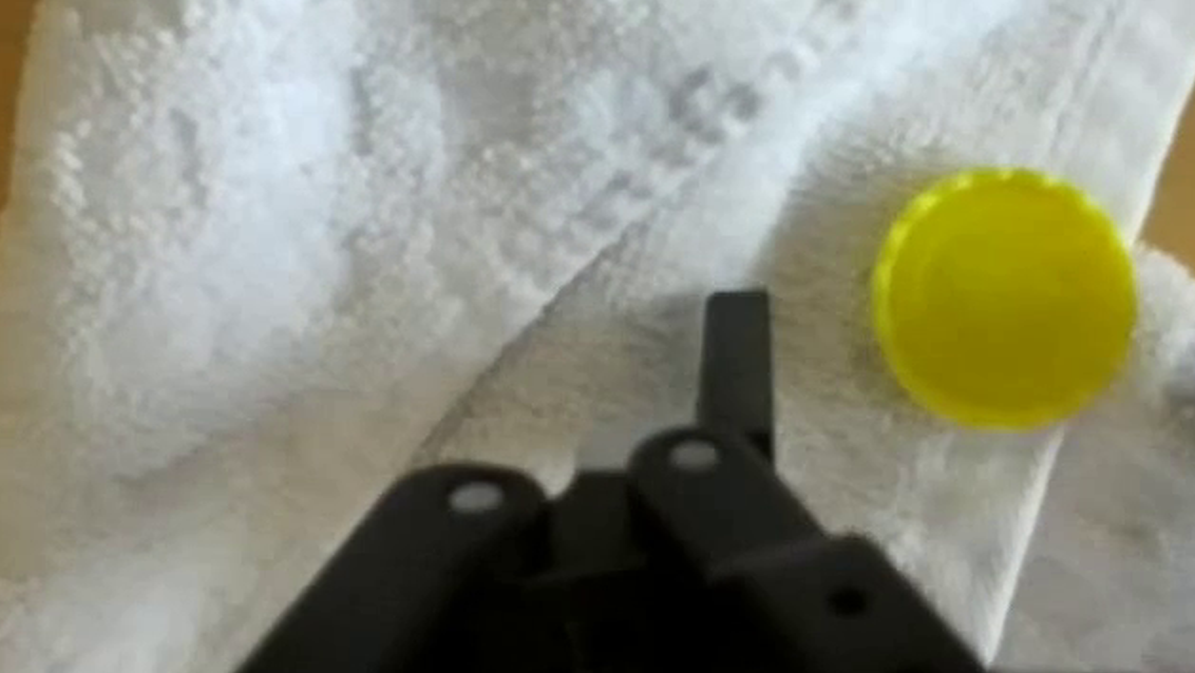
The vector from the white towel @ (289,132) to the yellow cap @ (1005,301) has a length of eight centimetres.
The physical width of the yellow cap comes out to three centimetres.
